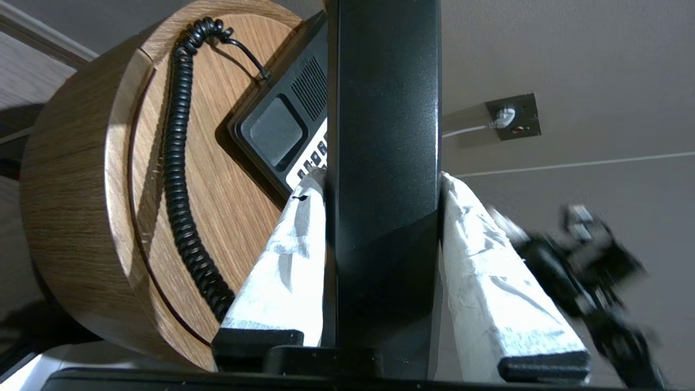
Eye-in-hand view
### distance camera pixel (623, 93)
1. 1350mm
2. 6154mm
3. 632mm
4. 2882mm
3. 632mm

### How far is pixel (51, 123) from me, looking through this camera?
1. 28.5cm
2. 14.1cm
1. 28.5cm

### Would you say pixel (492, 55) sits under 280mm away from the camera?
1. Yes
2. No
2. No

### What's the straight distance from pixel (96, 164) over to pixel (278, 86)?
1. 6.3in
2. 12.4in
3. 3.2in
1. 6.3in

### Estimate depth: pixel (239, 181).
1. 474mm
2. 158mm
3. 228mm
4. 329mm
4. 329mm

